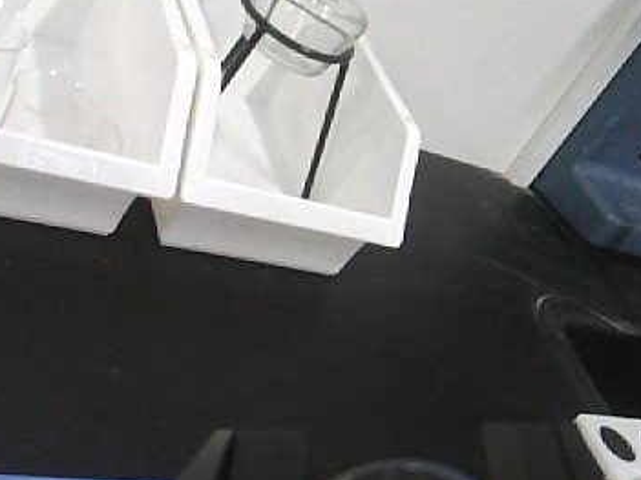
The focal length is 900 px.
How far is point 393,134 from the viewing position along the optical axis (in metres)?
0.594

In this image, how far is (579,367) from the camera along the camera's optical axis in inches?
27.36

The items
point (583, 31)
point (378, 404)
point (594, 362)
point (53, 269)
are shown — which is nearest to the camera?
point (53, 269)

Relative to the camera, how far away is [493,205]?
2.746 feet

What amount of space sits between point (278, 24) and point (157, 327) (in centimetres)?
19.5

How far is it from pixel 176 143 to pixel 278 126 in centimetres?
20.2

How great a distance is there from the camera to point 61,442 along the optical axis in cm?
41.7

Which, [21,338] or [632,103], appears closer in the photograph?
[21,338]

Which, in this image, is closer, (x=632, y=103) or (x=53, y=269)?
(x=53, y=269)

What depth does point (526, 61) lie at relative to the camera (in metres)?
0.816

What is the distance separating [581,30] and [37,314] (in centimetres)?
55.5

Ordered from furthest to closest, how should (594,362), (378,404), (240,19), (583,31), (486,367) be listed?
(583,31)
(594,362)
(240,19)
(486,367)
(378,404)

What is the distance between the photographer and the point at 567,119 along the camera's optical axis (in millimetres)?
863

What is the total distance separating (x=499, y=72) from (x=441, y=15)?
0.093 meters

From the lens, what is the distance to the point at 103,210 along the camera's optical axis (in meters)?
0.520

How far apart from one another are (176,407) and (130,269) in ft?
0.328

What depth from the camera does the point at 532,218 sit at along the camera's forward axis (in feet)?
2.812

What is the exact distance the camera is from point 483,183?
86.1 centimetres

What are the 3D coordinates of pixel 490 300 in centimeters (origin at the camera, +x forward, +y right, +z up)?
(70.5, 13.5, -4.8)

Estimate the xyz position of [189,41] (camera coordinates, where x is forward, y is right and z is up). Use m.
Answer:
(0.517, -0.073, 0.111)

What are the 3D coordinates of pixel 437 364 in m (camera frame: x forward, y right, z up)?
(0.607, 0.080, -0.085)

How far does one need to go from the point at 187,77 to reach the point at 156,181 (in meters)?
0.059

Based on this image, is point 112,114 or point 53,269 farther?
point 112,114
